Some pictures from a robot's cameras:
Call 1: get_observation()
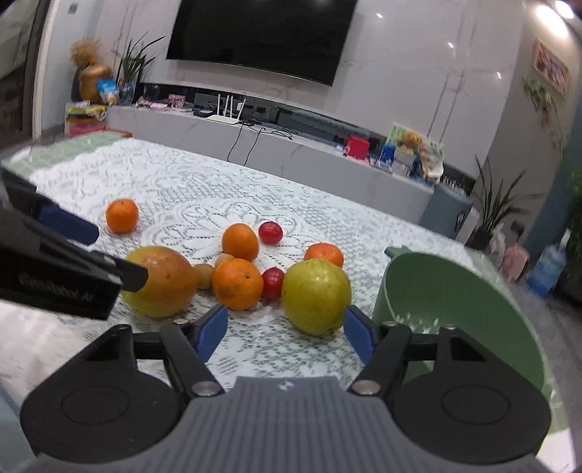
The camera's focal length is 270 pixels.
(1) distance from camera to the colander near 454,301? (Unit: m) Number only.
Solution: 0.28
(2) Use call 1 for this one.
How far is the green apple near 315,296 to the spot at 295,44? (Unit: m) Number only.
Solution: 1.72
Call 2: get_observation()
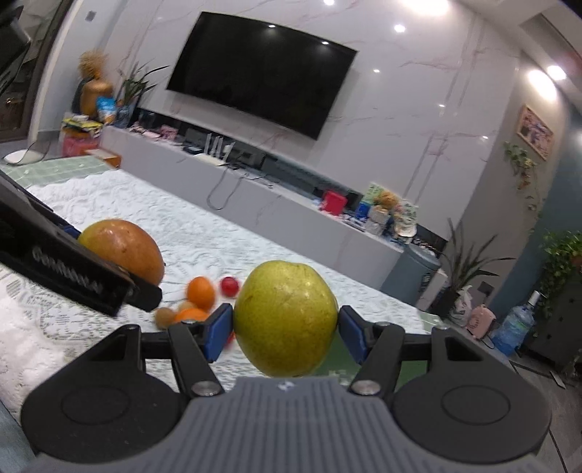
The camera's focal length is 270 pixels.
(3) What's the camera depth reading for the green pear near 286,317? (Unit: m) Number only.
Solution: 0.12
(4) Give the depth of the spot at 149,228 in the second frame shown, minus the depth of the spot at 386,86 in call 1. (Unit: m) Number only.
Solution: -1.00
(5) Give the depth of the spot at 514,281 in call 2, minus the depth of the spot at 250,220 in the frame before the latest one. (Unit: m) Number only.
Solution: 1.38
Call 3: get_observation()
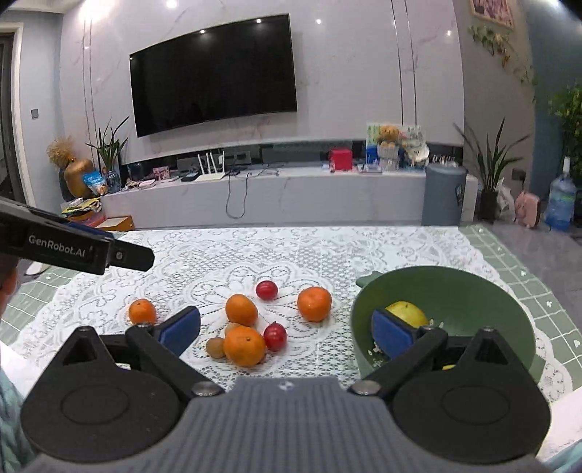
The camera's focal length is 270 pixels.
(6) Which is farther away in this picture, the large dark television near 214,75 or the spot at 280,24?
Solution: large dark television near 214,75
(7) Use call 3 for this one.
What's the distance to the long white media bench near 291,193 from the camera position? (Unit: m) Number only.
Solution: 1.66
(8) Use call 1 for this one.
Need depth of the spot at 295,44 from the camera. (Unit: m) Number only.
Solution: 1.36
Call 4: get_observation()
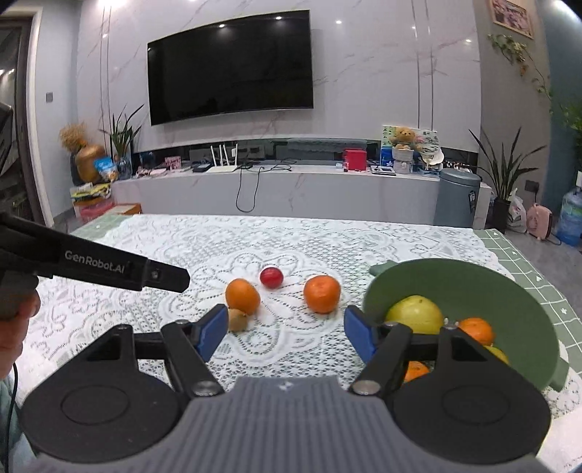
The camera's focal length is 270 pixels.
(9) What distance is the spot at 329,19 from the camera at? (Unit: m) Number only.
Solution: 1.33
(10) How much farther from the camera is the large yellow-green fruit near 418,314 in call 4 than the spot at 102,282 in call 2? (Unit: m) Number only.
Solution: 0.14
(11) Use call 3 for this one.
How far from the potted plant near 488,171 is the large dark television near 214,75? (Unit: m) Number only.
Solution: 1.99
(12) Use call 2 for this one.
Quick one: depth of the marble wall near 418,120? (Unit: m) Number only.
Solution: 1.59
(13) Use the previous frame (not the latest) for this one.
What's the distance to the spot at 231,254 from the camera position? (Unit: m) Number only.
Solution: 0.55
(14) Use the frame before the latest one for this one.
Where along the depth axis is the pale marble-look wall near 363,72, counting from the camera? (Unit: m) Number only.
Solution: 1.49
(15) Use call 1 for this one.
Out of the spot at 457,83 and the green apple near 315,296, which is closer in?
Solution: green apple near 315,296
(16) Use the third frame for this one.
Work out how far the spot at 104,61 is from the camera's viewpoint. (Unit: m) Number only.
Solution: 1.54
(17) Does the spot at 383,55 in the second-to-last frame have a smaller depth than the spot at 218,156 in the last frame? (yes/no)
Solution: Yes
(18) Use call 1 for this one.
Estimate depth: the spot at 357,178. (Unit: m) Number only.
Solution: 1.56
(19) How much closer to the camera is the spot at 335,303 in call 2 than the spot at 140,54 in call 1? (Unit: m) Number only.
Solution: 1.38
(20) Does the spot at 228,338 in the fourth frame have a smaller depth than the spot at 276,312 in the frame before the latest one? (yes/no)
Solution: Yes
